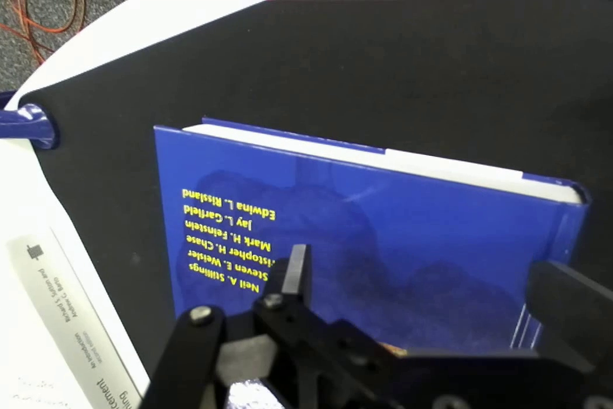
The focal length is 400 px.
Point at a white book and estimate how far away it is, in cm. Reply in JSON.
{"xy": [51, 326], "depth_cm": 31.4}
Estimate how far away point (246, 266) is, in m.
0.201
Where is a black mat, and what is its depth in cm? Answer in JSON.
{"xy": [439, 77], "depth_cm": 16.8}
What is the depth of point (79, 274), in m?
0.330
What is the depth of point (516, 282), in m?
0.151
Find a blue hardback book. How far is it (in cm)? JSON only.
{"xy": [381, 217], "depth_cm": 16.3}
